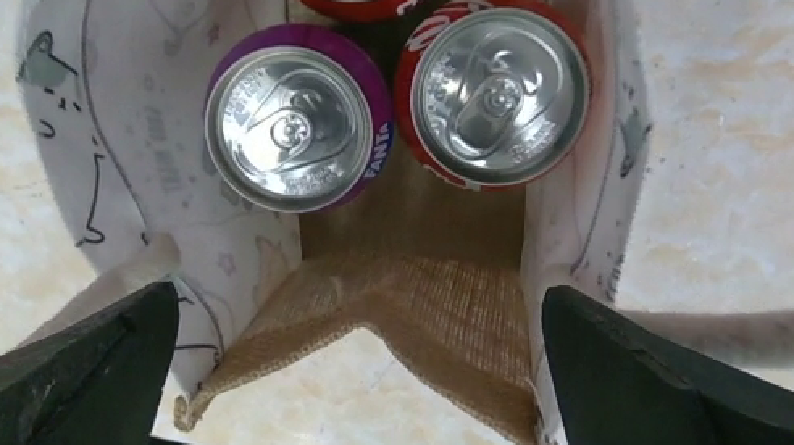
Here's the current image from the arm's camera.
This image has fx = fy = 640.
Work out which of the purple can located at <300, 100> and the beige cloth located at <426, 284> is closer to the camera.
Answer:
The purple can is closest.
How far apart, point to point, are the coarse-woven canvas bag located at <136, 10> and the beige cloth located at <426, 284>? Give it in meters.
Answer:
Around 0.147 meters.
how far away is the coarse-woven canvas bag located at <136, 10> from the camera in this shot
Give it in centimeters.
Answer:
21.6 centimeters from the camera.
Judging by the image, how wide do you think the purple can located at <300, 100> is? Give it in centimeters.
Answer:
It measures about 6.0 centimeters.
